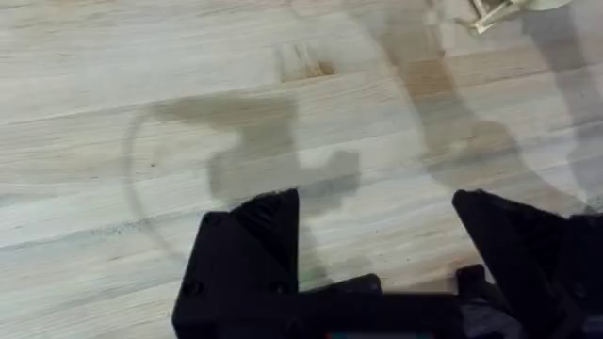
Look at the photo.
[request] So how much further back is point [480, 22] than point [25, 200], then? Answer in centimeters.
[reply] ~7.0 centimetres.
